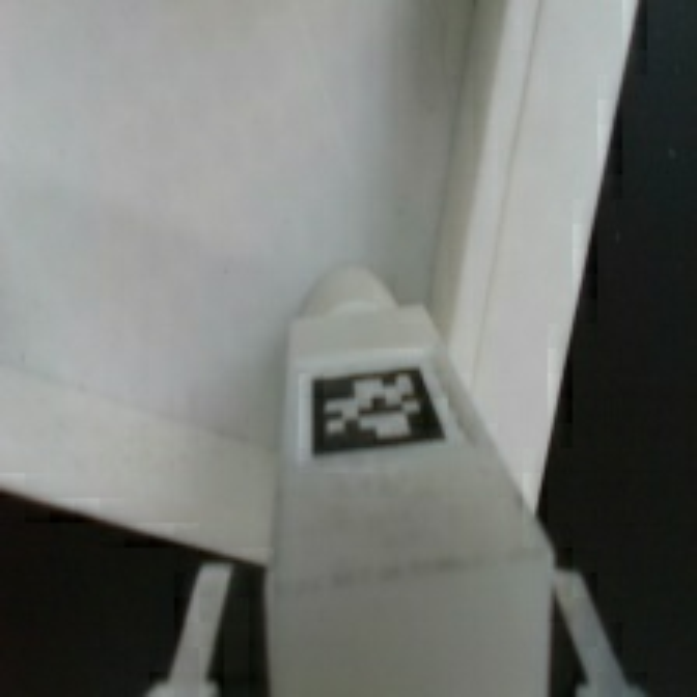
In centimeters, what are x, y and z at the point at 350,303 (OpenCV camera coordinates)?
(-0.1, -0.6, 13.2)

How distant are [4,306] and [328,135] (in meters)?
0.094

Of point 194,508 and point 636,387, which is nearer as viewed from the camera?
point 194,508

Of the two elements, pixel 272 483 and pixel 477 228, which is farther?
pixel 272 483

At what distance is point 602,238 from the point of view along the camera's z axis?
14.4 cm

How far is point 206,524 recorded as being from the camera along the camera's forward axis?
0.125 m

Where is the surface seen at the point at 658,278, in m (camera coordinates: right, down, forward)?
(0.091, -0.011, 0.147)

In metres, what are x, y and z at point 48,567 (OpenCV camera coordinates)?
(-0.093, 0.039, 0.151)

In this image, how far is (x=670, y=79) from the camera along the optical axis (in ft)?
0.454

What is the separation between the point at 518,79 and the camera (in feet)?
0.362

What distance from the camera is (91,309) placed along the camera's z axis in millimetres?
138

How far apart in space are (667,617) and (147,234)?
0.585 ft

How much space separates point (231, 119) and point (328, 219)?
30mm

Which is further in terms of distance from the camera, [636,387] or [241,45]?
[636,387]

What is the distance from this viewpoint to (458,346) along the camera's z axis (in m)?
0.118

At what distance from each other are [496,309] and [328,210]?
0.161 feet

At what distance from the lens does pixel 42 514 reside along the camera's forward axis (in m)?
0.148

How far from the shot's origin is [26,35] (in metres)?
0.126

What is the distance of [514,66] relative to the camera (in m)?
0.110

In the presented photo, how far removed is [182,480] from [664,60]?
147 millimetres

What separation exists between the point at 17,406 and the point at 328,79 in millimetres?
95
